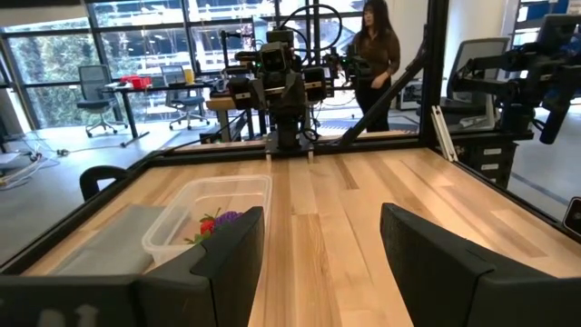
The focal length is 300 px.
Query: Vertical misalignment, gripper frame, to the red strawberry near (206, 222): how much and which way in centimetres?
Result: Down 15.9 cm.
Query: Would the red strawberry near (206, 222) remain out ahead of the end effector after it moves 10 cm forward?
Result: Yes.
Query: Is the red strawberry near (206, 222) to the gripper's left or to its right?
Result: Left.
